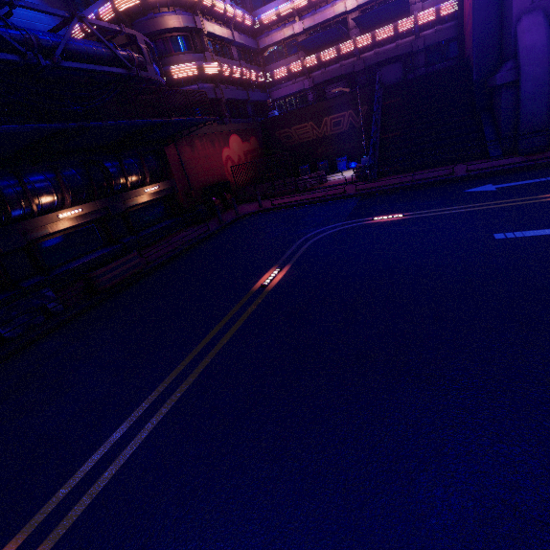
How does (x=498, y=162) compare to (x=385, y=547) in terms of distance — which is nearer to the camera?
(x=385, y=547)

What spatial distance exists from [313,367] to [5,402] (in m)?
6.68

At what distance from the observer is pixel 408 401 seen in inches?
163

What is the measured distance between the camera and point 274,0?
2869cm

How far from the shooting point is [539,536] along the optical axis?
102 inches

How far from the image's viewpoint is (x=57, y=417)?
578cm

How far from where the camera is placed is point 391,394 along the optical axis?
4315 mm

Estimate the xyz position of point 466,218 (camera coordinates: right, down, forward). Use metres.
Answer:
(6.13, -1.80, 9.70)

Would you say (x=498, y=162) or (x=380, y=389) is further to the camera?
(x=498, y=162)

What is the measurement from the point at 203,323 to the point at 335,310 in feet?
10.8

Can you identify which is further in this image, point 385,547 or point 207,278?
point 207,278

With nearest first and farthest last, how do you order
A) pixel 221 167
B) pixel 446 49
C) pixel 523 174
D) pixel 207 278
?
1. pixel 207 278
2. pixel 523 174
3. pixel 221 167
4. pixel 446 49

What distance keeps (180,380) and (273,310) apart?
260 centimetres

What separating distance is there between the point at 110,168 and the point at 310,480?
17.5 m

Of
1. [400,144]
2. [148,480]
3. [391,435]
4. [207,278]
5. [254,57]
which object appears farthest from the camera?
[254,57]

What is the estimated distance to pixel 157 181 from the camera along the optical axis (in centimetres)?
1988

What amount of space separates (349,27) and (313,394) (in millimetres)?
34077

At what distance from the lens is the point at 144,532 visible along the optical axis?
3491 millimetres

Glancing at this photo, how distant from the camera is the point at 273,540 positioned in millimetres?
3087

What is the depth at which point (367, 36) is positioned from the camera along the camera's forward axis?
26544 millimetres

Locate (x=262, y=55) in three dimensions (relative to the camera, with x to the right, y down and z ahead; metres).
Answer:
(-1.32, -22.80, 31.52)

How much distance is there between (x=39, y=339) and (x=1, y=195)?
21.7 feet

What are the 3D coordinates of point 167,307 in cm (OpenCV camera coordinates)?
(-322, 96, 925)
